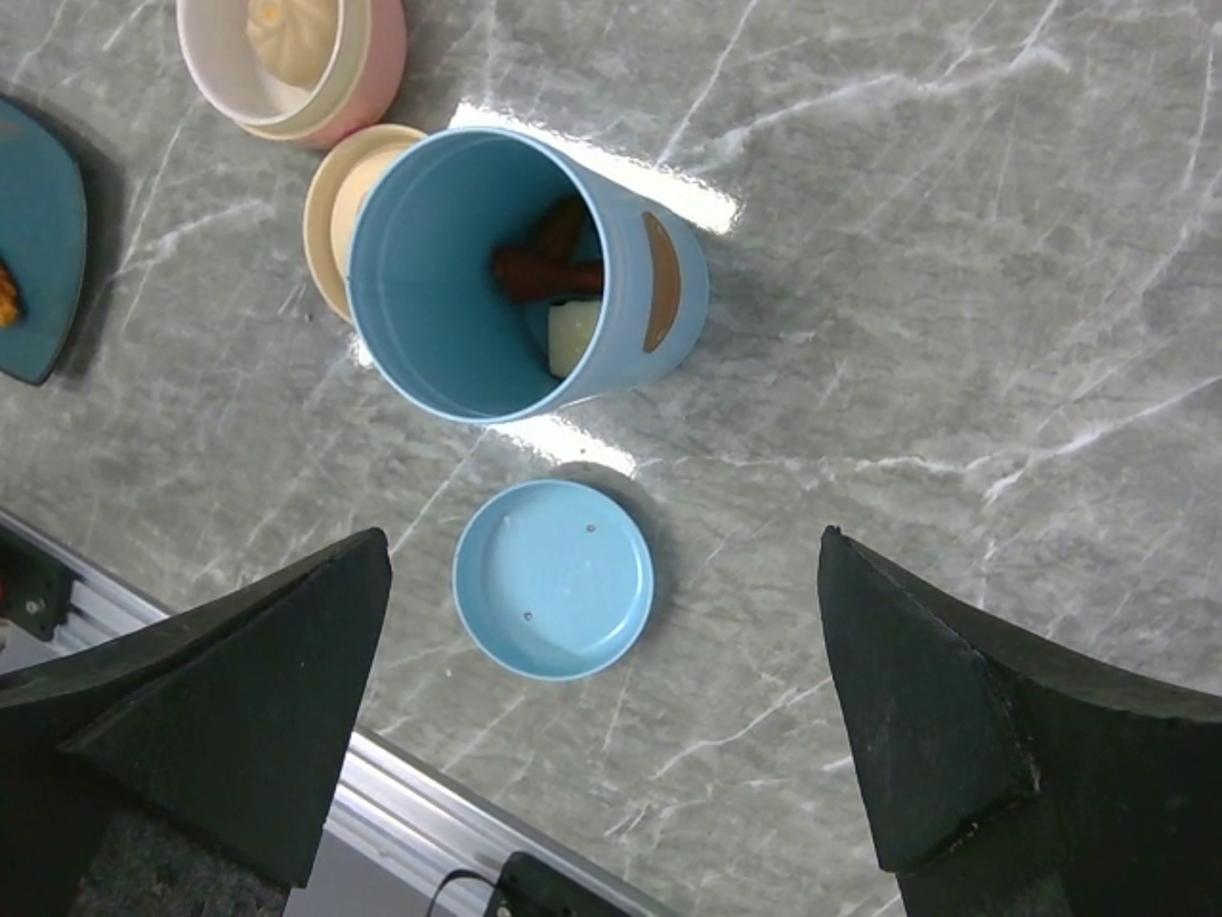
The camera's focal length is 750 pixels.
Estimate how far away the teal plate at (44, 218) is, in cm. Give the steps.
True size ≈ 17.0 cm
Edge pixels: (43, 128), (43, 381)
Apparent size = 381 − 128 = 253 px
Depth = focal length × true size / apparent size = 750 × 17.0 / 253 = 50.4 cm
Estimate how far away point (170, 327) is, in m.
0.515
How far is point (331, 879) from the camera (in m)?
0.556
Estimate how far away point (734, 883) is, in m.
0.452
